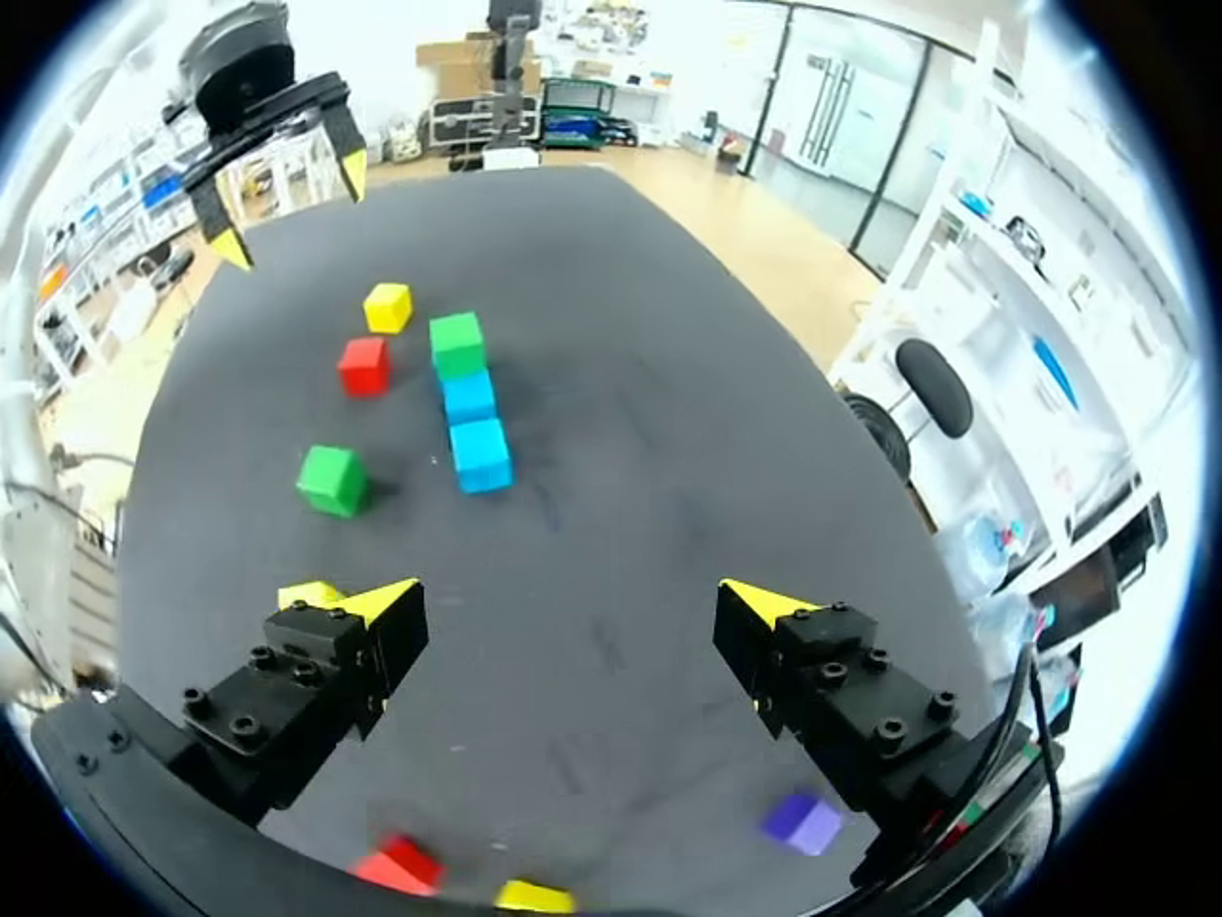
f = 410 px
Tell me the distance between the camera and the yellow cube seen at x=388, y=306.
A) 52.9 centimeters B) 15.6 centimeters C) 97.6 centimeters D) 28.7 centimeters
D)
What's the small matt blue cube seen at x=482, y=449's width?
A) 3.0 centimeters B) 8.0 centimeters C) 13.2 centimeters D) 4.9 centimeters
A)
how far the small matt blue cube seen at x=482, y=449 from the yellow cube seen at x=388, y=306
A) 25.7 centimeters B) 16.9 centimeters C) 11.1 centimeters D) 7.3 centimeters
B)
